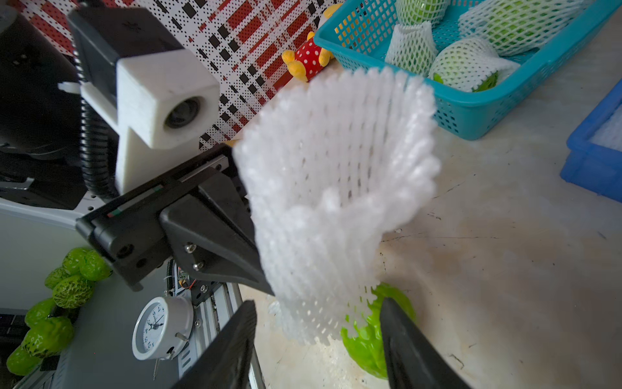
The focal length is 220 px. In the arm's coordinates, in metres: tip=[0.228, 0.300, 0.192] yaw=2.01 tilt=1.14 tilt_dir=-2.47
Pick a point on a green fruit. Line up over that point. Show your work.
Green fruit: pixel (366, 349)
Going straight down, the gripper lands at: (380, 336)
Offset right in the image ~ -0.015 m
Offset up in the image ~ -0.008 m
Image right, in the arm's axes = (cos(yaw), sin(yaw)) = (cos(2.01), sin(2.01)) = (-0.425, 0.905)
Image up, in the arm's axes = (-sin(yaw), cos(yaw)) = (-0.905, -0.425)
Move = offset right * image right + offset up * image up = -0.015 * (-0.425, 0.905) + (-0.008) * (-0.905, -0.425) = (0.014, -0.010) m
New position = tip + move = (0.228, 0.300) + (0.014, -0.010) = (0.242, 0.290) m
Distance to move = sqrt(0.014**2 + (-0.010)**2) = 0.017 m
Lined up to begin with (within 0.02 m)? 0.017 < 0.02, so yes
